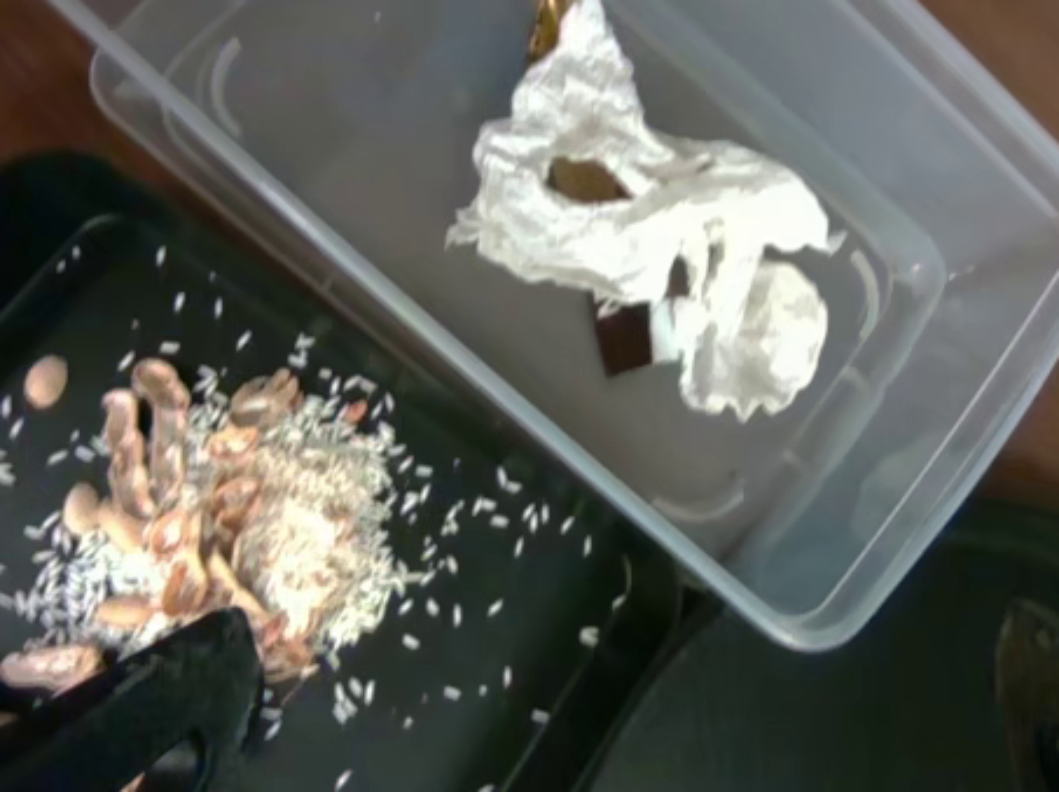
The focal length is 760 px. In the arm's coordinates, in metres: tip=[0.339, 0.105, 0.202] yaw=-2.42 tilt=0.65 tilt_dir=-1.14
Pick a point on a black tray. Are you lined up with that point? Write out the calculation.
Black tray: at (31, 283)
Where the gripper would land, going straight down: (517, 547)
Error right in the picture ≈ -0.178 m
Error up in the picture ≈ 0.094 m
Picture right, in the arm's axes = (cos(yaw), sin(yaw)) = (cos(-2.42), sin(-2.42)) = (-0.751, -0.661)
Picture up, in the arm's axes = (-sin(yaw), cos(yaw)) = (0.661, -0.751)
Move = error right * picture right + error up * picture up = -0.178 * (-0.751, -0.661) + 0.094 * (0.661, -0.751) = (0.196, 0.047) m
New position = tip + move = (0.339, 0.105) + (0.196, 0.047) = (0.535, 0.152) m
Distance to move = sqrt(0.196^2 + 0.047^2) = 0.202 m
Lined up (within 0.02 m)? 0.202 >= 0.02, so no
